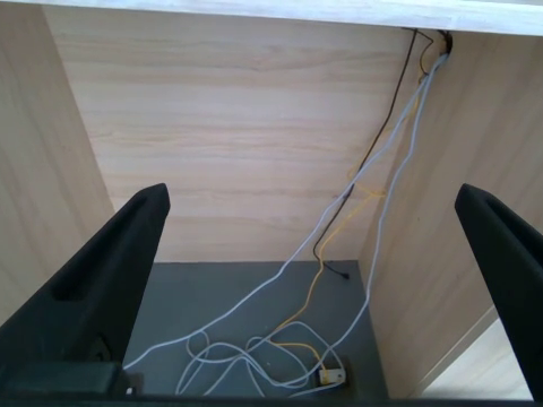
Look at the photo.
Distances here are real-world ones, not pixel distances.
### Tell me the distance between the point at (373, 319) and the point at (223, 247).
About 20 inches, straight-line.

### is the point at (223, 247) nearer to camera compared to the point at (355, 104)
Reply YES or NO.
NO

### Find how much deeper the point at (373, 319) is than the point at (379, 79) in this image.
The point at (373, 319) is 11 inches farther back.

### I'd like to know the distance between the point at (453, 89) and the point at (372, 236).
Looks like 20 inches.

